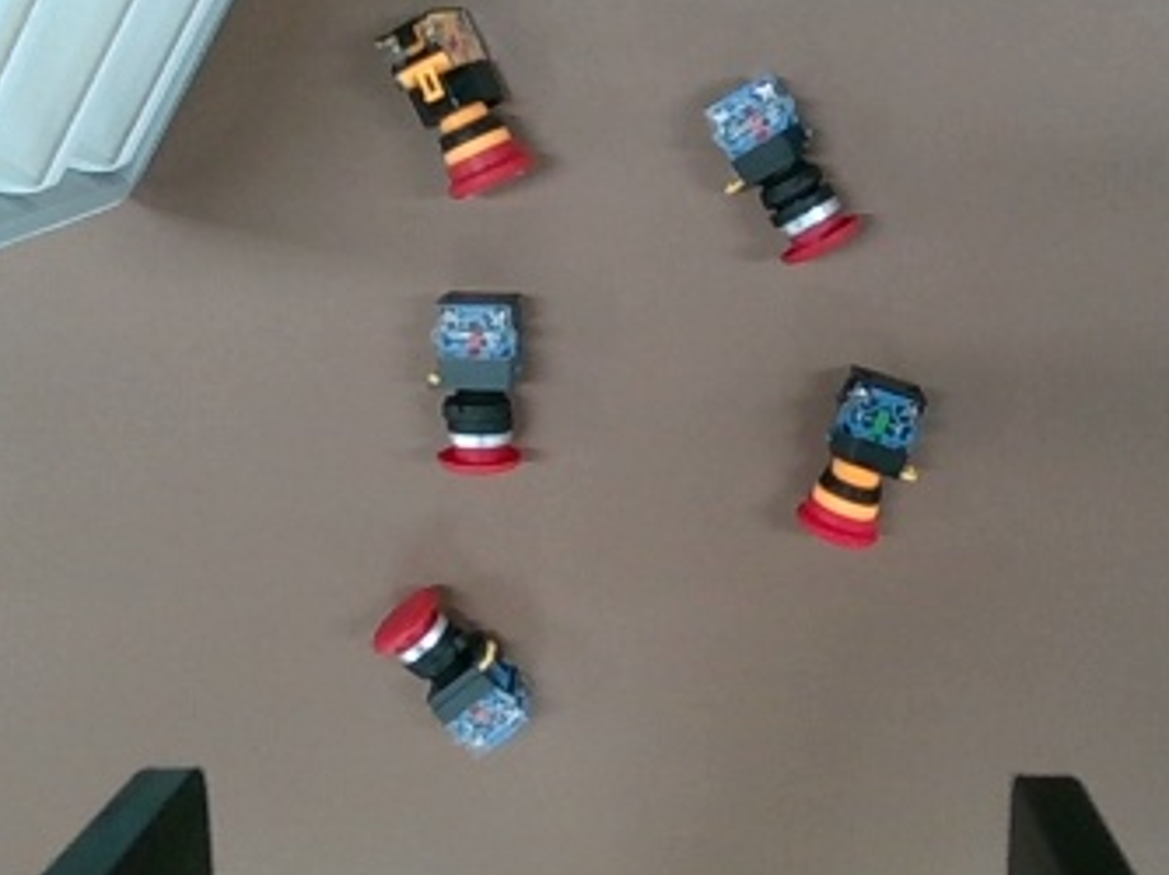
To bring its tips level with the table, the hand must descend 18 inches.
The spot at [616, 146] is 0 inches above the table.
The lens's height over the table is 24 inches.
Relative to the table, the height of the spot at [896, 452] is 1 inch.
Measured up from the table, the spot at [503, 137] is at 1 inch.
